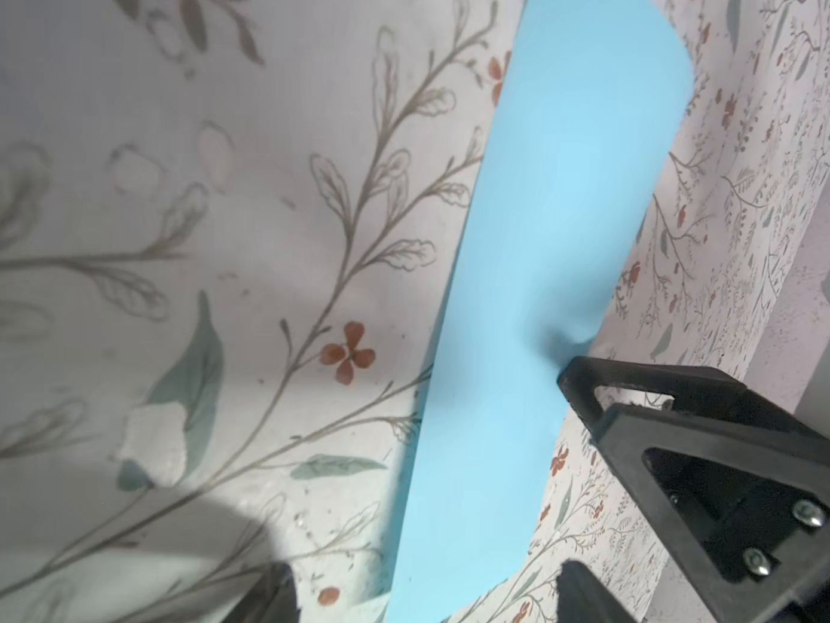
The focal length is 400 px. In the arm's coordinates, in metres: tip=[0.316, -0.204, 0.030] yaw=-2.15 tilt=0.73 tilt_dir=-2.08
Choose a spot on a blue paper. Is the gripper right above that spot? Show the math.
Blue paper: at (598, 85)
Where the gripper would land: (359, 514)
Offset right in the image ≈ 0.099 m
Offset up in the image ≈ 0.106 m
Image right, in the arm's axes = (cos(yaw), sin(yaw)) = (cos(-2.15), sin(-2.15)) = (-0.547, -0.837)
Image up, in the arm's axes = (-sin(yaw), cos(yaw)) = (0.837, -0.547)
Move = offset right × image right + offset up × image up = 0.099 × (-0.547, -0.837) + 0.106 × (0.837, -0.547) = (0.035, -0.141) m
Target = tip + move = (0.316, -0.204) + (0.035, -0.141) = (0.351, -0.345) m
Length of the move = √(0.035² + (-0.141)²) = 0.145 m
Lined up (within 0.02 m)? 0.145 ≥ 0.02, so no
